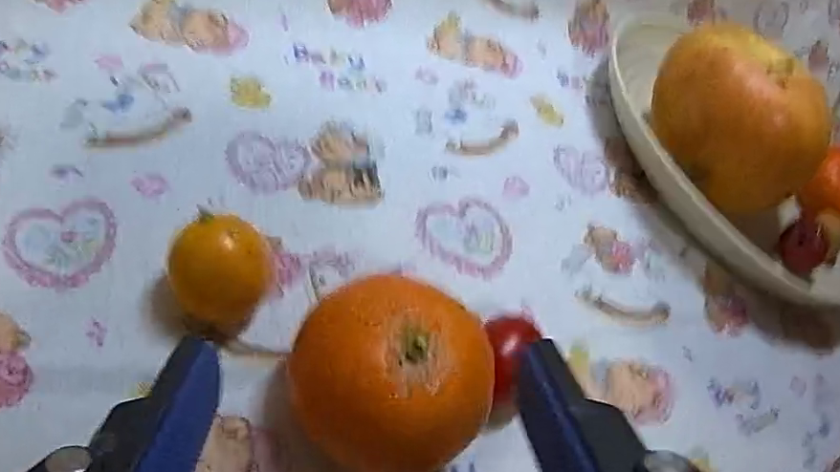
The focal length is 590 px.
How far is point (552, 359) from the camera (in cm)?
10.2
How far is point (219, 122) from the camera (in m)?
0.20
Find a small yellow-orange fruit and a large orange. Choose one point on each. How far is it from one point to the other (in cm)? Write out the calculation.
Small yellow-orange fruit: pixel (217, 268), depth ≈ 14.2 cm
Large orange: pixel (390, 378), depth ≈ 11.8 cm
Offset across the image ≈ 4.7 cm
Depth offset = 14.2 - 11.8 = 2.4 cm
Distance = sqrt(offset across the image^2 + depth offset^2) = sqrt(4.7^2 + 2.4^2) = 5.3 cm
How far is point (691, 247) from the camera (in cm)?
22.6
